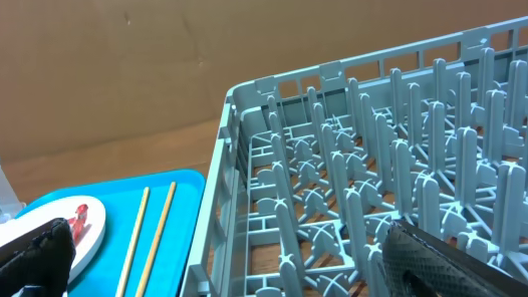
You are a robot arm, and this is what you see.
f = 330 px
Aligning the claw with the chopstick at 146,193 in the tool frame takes 12 centimeters to the left and 22 centimeters down.
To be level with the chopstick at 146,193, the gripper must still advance 30 centimeters.
